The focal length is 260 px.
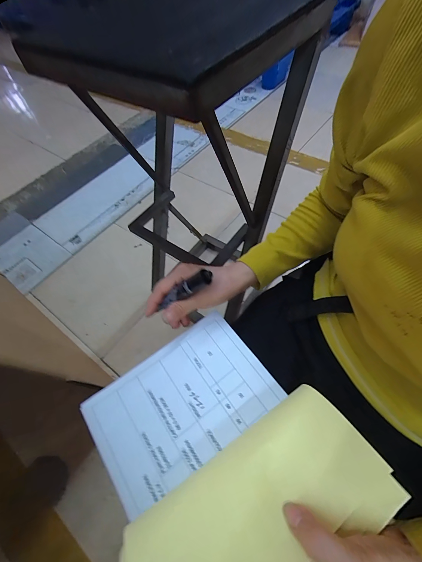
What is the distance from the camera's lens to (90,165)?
1441mm

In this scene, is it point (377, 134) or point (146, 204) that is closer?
point (377, 134)

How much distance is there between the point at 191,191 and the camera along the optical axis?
4.511 ft

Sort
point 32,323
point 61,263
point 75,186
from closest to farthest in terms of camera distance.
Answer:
point 32,323, point 61,263, point 75,186

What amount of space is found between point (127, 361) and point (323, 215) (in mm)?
664

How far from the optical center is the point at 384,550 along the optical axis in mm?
185

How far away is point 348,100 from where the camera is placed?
0.672 ft

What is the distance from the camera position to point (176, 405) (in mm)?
320

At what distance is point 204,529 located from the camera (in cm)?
20.2

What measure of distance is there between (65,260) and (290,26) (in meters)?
0.969

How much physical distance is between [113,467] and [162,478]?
0.183ft

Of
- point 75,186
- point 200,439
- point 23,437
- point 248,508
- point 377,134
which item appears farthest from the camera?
point 75,186

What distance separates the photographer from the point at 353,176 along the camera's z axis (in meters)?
0.241

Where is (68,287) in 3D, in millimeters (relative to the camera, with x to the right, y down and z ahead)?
(-484, 23, 884)

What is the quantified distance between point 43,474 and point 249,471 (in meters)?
0.670

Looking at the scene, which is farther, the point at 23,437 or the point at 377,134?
the point at 23,437

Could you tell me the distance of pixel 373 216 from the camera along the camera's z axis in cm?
19.9

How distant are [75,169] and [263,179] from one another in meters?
1.265

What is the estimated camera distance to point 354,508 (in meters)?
0.212

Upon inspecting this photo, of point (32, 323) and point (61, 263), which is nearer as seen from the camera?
point (32, 323)

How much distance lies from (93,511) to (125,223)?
2.993 feet

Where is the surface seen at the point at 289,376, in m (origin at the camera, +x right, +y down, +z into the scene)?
(0.107, 0.129, 0.358)

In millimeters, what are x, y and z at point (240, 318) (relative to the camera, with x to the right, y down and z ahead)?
(45, 59, 405)
